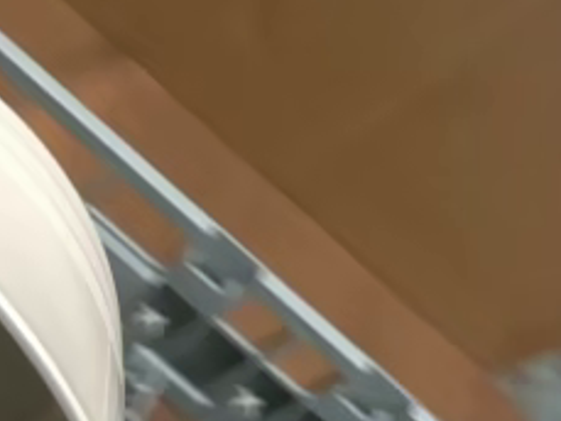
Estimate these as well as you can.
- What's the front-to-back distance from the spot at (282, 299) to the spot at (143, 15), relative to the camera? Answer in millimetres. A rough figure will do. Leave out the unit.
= 146
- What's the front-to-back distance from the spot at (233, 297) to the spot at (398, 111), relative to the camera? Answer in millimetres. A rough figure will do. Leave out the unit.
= 140
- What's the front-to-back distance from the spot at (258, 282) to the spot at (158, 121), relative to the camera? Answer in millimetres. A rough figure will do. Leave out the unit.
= 161
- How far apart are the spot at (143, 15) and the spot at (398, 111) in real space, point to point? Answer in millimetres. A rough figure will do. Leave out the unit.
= 165
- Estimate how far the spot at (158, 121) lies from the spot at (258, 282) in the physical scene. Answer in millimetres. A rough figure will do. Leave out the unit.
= 195
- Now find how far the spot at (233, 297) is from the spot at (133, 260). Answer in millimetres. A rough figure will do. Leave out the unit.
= 47
